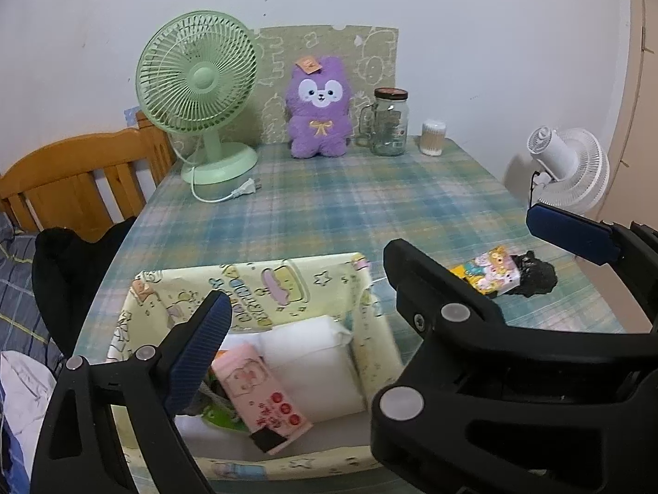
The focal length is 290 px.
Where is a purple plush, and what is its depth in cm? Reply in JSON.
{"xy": [317, 108], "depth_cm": 54.7}
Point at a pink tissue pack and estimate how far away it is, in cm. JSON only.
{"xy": [260, 395], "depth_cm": 17.4}
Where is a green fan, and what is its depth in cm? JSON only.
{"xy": [199, 94], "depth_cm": 38.2}
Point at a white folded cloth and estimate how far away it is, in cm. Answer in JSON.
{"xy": [309, 359], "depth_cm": 20.1}
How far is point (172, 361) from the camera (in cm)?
6.5
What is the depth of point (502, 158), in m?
0.795
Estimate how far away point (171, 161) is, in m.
0.611
